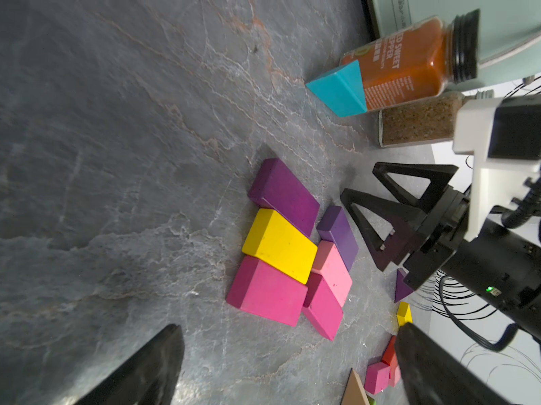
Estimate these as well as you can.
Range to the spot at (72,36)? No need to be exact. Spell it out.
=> Eighty-nine millimetres.
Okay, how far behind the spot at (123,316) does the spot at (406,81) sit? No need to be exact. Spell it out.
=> Sixty-nine millimetres.
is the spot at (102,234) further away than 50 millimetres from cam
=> Yes.
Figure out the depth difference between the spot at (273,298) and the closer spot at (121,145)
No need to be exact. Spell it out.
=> Forty-seven millimetres.
